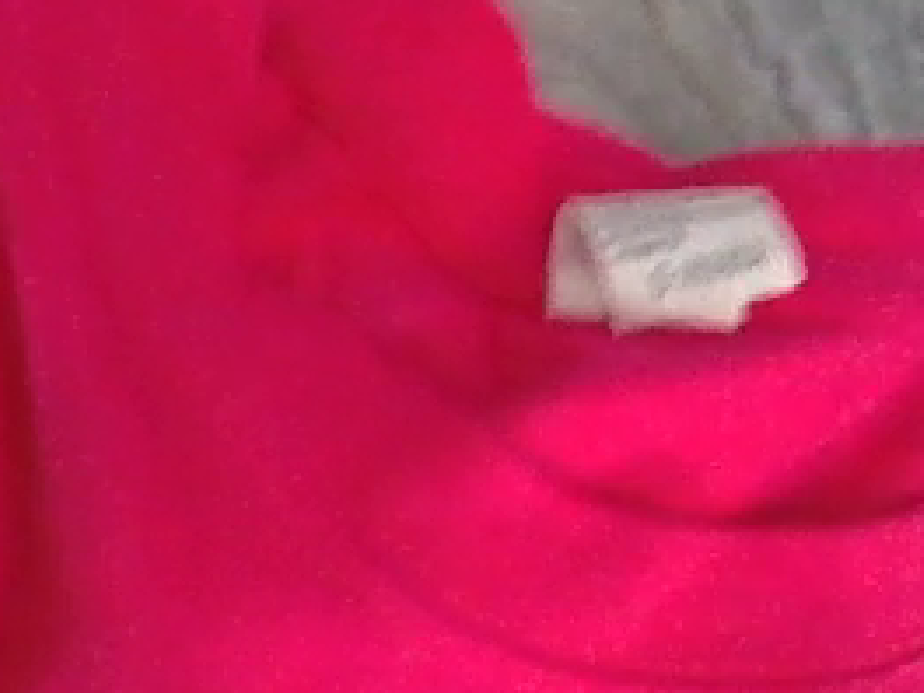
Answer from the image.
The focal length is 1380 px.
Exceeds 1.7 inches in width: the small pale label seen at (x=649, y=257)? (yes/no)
No.
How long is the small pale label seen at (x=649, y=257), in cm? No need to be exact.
3 centimetres.
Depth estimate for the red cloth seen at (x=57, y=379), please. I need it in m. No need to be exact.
0.15 metres.
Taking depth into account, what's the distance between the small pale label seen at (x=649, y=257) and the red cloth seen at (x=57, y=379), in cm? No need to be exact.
8 centimetres.
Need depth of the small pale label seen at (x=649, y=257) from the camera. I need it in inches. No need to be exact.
7 inches.
